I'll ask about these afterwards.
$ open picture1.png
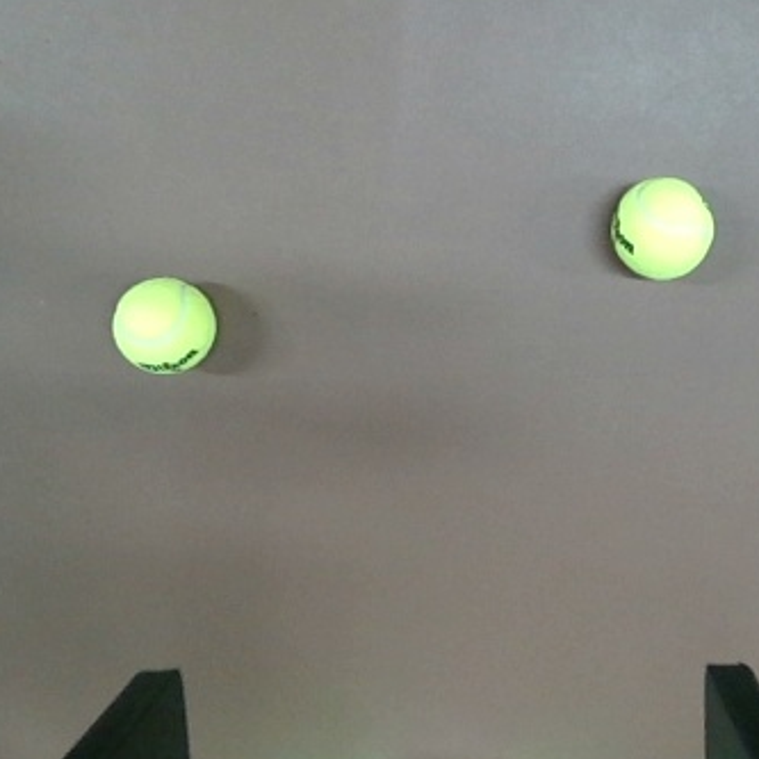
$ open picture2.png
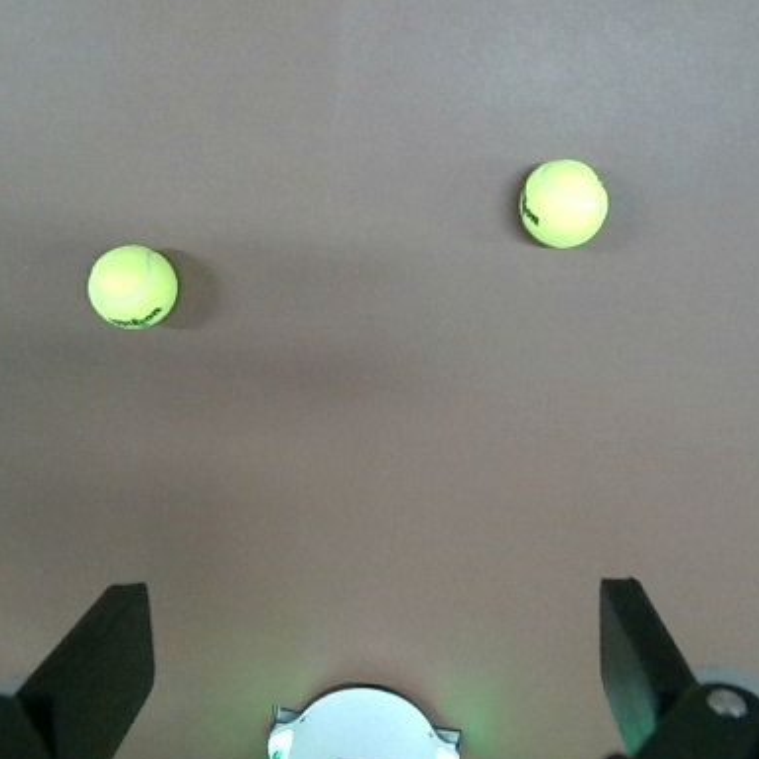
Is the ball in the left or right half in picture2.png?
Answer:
Right
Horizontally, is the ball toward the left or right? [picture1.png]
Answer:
Right
